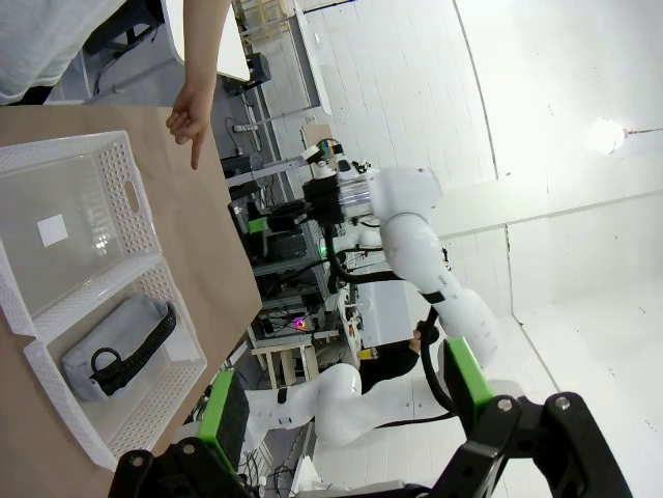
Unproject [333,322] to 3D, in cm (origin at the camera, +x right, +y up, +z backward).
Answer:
(-0.4, -54.9, -304.7)

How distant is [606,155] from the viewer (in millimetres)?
3450

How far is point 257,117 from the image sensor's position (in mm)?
3853

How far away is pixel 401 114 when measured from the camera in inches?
150.17

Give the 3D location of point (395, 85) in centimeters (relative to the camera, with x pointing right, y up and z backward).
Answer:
(65.8, 180.3, -370.9)

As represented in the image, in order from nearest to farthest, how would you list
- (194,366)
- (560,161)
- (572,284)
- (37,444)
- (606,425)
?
(37,444), (194,366), (606,425), (560,161), (572,284)

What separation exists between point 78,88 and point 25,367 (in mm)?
1660

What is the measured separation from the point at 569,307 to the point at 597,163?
1.763 meters

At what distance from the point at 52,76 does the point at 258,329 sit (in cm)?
275.4

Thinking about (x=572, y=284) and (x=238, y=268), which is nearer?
(x=238, y=268)

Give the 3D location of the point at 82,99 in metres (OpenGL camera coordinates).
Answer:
(-1.213, 0.751, -1.421)

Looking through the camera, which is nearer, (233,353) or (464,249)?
(233,353)

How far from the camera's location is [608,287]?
3.928 m

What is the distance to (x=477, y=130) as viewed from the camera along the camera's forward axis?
372.3 cm

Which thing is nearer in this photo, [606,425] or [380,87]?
[606,425]

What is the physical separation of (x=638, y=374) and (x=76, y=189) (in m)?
3.897

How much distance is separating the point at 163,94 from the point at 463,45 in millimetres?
3037

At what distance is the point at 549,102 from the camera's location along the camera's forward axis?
3427 millimetres

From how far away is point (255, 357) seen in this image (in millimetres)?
2917

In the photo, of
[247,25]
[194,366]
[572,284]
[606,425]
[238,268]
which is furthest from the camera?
[572,284]

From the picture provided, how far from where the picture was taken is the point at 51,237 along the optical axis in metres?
0.414

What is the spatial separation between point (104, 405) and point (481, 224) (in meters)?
4.171

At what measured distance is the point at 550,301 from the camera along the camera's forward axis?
4162mm
